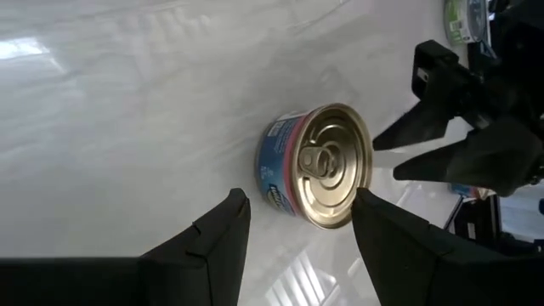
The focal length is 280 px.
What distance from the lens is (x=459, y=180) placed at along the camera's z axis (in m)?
0.198

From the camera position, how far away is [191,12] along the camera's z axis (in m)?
0.159

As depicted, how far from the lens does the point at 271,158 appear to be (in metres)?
0.179

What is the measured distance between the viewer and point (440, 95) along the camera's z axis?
0.218 m

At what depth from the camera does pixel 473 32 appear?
423mm

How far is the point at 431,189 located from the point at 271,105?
12.99 inches

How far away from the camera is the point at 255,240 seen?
0.197 m

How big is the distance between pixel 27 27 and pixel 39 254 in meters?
0.096

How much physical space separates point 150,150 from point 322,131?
10.5 cm

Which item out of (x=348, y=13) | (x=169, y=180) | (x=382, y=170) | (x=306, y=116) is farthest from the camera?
(x=382, y=170)

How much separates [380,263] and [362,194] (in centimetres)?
2.5

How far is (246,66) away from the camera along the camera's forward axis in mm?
186

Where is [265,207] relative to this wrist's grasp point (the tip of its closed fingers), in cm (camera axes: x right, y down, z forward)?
(-1.7, 1.9, 9.3)

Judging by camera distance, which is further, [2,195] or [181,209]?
[181,209]

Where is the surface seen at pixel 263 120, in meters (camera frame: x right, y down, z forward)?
(-0.008, -0.025, 0.198)

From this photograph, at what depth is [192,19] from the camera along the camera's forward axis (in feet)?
0.523

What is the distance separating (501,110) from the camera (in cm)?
19.7

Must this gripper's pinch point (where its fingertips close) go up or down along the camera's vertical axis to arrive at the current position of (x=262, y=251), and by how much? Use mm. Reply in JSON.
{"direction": "down", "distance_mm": 51}

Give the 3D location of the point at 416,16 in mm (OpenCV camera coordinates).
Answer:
(187, -183, 358)

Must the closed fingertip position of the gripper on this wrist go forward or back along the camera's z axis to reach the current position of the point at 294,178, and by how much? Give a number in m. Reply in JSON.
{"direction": "forward", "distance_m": 0.056}

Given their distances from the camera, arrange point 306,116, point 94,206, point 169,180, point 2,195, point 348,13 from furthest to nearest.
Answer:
point 348,13
point 306,116
point 169,180
point 94,206
point 2,195

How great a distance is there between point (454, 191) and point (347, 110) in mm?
375

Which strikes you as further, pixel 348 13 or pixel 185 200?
pixel 348 13

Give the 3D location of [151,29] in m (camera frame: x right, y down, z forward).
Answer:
(-0.065, -0.067, 0.145)

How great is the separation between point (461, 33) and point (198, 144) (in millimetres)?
459

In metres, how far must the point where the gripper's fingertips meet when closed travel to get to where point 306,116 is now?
0.081

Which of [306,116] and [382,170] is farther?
[382,170]
